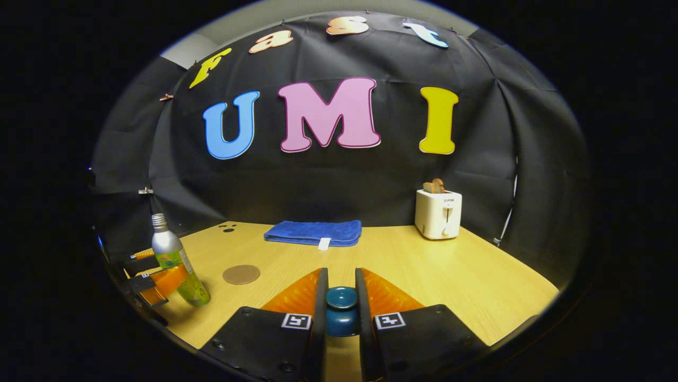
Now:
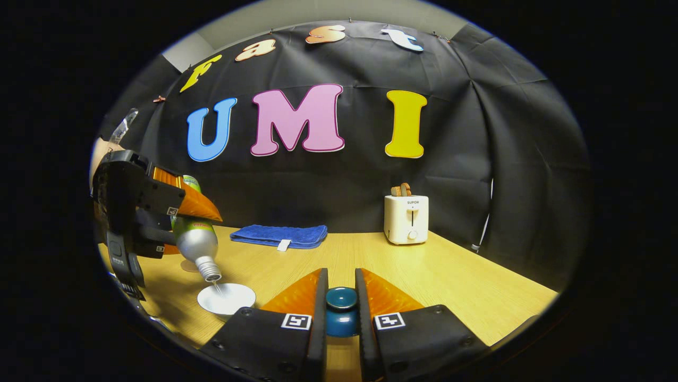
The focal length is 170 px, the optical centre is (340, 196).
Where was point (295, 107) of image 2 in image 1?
[327, 101]
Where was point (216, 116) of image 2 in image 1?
[237, 111]
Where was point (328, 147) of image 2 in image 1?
[364, 143]
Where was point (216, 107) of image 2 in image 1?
[236, 101]
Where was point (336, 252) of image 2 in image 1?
[375, 249]
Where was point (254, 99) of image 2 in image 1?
[280, 92]
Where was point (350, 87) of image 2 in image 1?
[383, 81]
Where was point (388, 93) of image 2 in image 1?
[422, 90]
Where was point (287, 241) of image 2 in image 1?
[327, 240]
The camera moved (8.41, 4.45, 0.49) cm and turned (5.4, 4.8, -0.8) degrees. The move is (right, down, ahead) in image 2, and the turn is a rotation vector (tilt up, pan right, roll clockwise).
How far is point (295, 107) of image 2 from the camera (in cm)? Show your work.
In image 1: (327, 101)
Lens distortion: too large to triangulate
Depth by eye ≈ 57.6 cm
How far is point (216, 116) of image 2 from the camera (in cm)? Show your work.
In image 1: (237, 111)
Lens distortion: too large to triangulate
Depth by eye ≈ 54.1 cm
